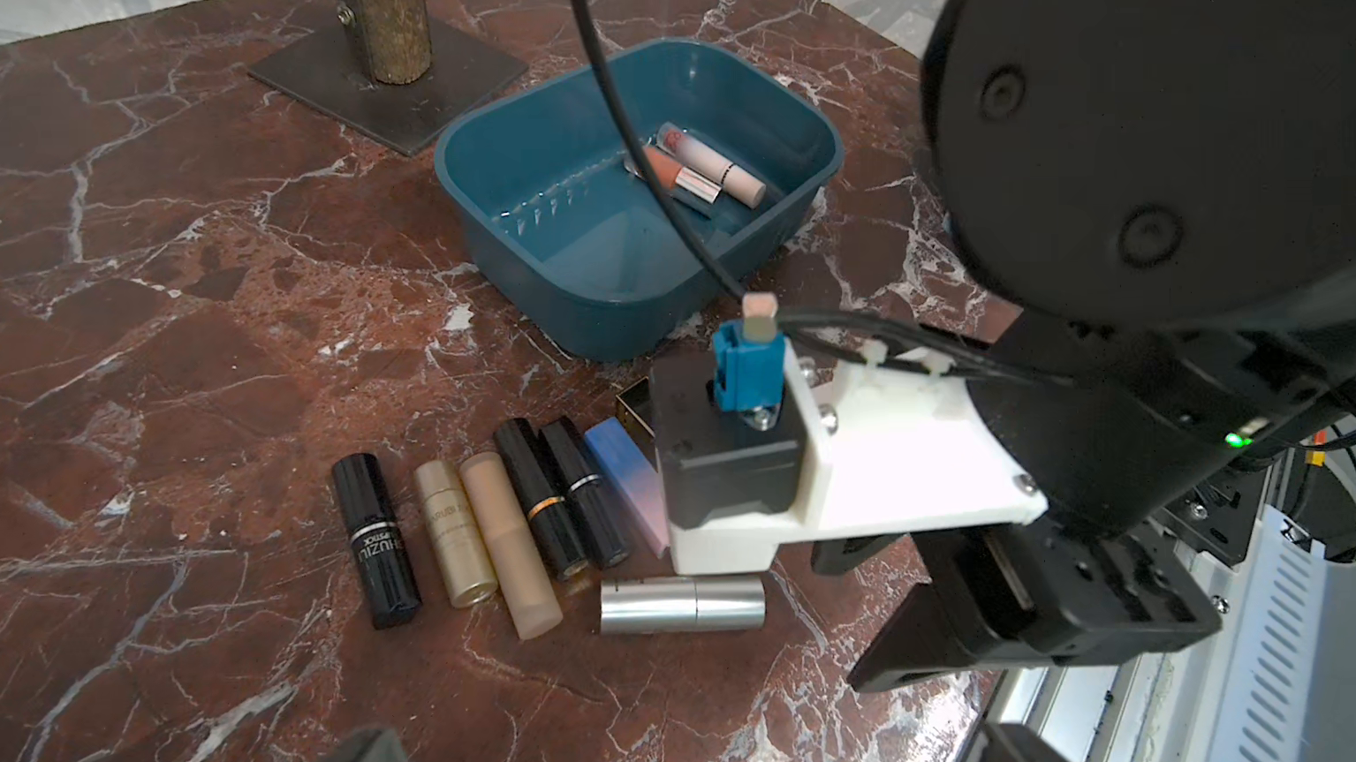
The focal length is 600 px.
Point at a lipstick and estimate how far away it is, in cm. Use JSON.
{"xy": [523, 455], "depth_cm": 29.2}
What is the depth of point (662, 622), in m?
0.263
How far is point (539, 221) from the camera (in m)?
0.397
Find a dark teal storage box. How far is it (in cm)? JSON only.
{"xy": [576, 245], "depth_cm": 39.2}
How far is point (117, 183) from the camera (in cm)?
35.7
